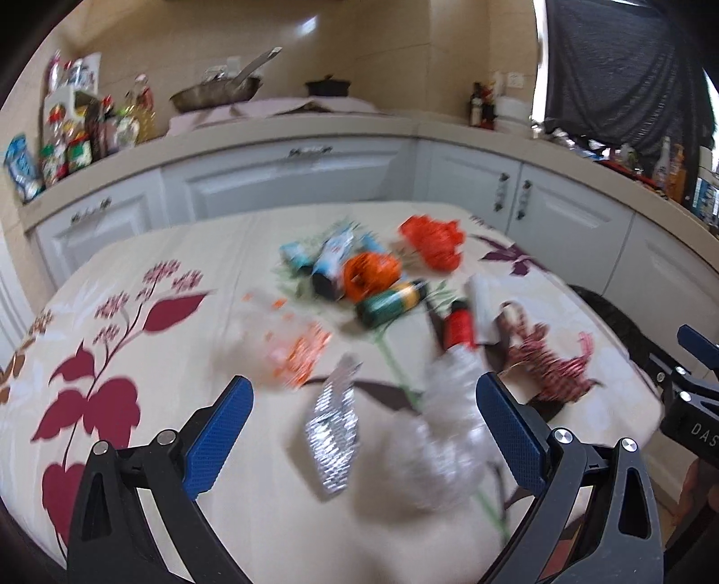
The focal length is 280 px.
Estimate the camera's range to the surface at (163, 130).
Answer: about 59.5cm
Which sits closer to the camera, the red cylinder near (459, 326) or the flowered tablecloth near (135, 279), in this frame?
Answer: the red cylinder
In terms of distance to the camera, which is greater: the surface at (200, 433) or the surface at (496, 175)?
Answer: the surface at (496, 175)
Say whether the surface at (493, 101) is located less than 43cm from the camera that shot this. (yes/no)
Answer: no
For the log: distance between the red cylinder near (459, 326) and the surface at (163, 130)?
Answer: about 101.8cm
Can you measure the flowered tablecloth near (135, 279) to the surface at (496, 175)?
Answer: about 86.0cm
What's the length of the vector from the surface at (493, 101) to the surface at (322, 121)?
Answer: about 80.1cm
From where this photo was taken, how far away is the surface at (138, 258)?
Answer: about 32.1cm
